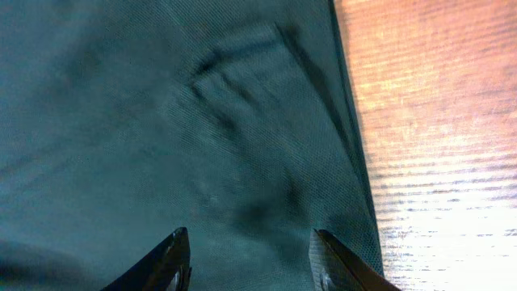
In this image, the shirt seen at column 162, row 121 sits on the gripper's left.
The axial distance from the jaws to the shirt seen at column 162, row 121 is 39 millimeters.
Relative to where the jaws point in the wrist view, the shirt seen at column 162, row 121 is 32 millimeters up.
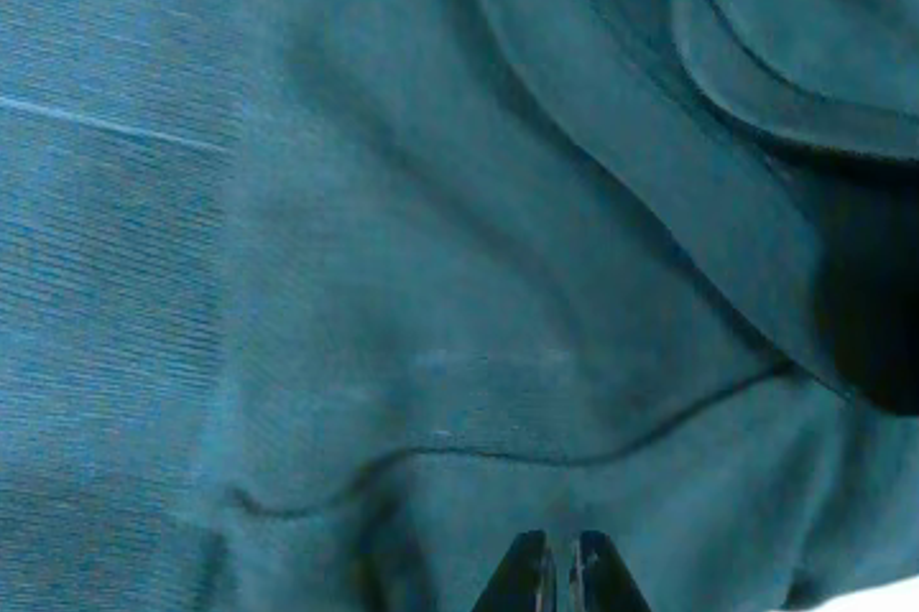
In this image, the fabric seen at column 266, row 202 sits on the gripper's left.
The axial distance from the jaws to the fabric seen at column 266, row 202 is 35 millimeters.
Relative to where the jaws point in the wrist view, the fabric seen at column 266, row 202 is 32 millimeters up.
